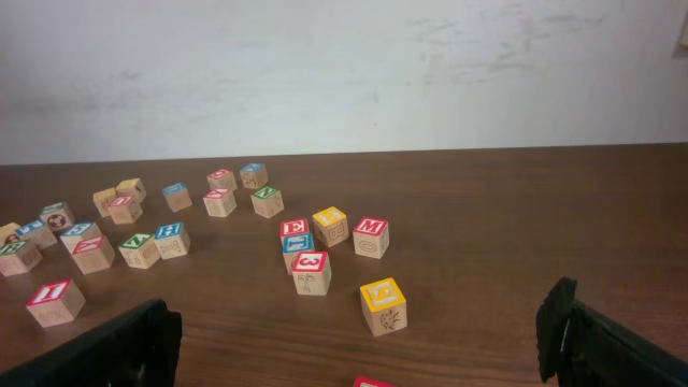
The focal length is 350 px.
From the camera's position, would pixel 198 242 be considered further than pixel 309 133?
No

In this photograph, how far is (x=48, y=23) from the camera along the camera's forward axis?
62.3cm

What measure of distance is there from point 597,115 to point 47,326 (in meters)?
0.758

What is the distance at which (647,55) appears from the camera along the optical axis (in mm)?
484

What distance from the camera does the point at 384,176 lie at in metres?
0.543

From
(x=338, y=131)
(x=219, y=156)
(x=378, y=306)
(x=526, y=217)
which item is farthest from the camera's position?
(x=219, y=156)

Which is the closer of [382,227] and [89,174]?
[382,227]

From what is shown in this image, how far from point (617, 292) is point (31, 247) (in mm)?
651

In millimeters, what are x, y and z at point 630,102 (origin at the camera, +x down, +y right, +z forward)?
(-135, 434, 518)

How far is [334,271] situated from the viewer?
14.44 inches

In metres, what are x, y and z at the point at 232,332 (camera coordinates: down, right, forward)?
(0.126, -0.097, 0.313)

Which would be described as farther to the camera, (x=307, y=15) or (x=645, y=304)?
(x=307, y=15)

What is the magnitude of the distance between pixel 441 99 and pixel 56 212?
0.611 metres

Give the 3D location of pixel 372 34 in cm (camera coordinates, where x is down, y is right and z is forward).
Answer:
(-24.2, 4.8, 53.5)

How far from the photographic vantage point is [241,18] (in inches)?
21.99

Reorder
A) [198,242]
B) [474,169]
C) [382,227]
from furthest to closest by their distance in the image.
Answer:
[474,169] > [198,242] > [382,227]

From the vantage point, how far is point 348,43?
0.547 metres

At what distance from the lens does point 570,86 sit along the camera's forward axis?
20.51 inches

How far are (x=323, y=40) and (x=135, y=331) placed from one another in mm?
549

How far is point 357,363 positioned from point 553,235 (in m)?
0.256

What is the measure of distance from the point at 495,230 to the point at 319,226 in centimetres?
19.9

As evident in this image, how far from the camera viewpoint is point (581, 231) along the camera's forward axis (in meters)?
0.377

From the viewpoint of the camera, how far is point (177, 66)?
618mm
